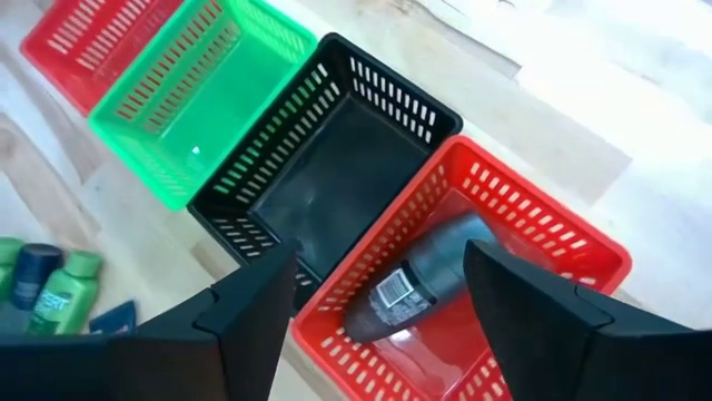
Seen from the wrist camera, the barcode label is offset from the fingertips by 1.4 cm to the right.
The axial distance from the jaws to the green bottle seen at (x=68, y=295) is 14.3 cm.
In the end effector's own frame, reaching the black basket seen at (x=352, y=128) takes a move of 1.3 cm to the left, 0.7 cm up and 19.1 cm forward.
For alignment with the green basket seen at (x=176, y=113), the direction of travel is left.
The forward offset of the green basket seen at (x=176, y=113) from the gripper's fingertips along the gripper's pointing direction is 22.7 cm.
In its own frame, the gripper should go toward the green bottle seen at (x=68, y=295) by 23.8 cm to the left and 11.7 cm down.
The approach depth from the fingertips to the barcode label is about 9.5 cm.
